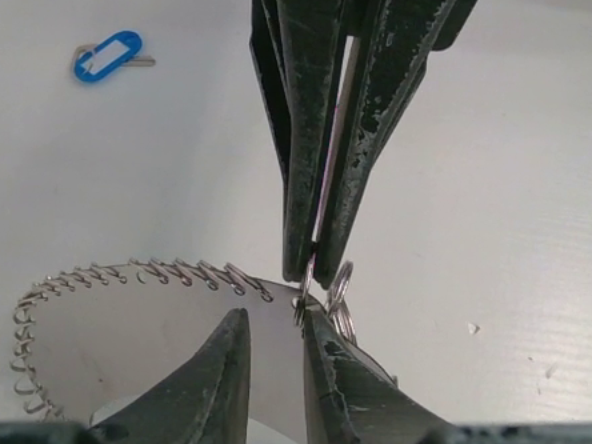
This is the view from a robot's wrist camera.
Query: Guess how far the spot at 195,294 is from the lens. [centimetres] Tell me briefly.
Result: Along the camera's viewing axis, the spot at 195,294 is 17.9 centimetres out.
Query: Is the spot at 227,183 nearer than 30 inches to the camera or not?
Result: yes
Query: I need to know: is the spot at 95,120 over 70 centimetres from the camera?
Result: no
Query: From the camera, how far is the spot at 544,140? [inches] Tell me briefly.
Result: The spot at 544,140 lies at roughly 13.1 inches from the camera.
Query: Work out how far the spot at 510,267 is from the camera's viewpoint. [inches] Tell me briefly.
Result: The spot at 510,267 appears at a camera distance of 11.5 inches.
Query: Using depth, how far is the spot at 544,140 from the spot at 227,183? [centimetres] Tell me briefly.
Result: The real-world distance between the spot at 544,140 and the spot at 227,183 is approximately 18.1 centimetres.
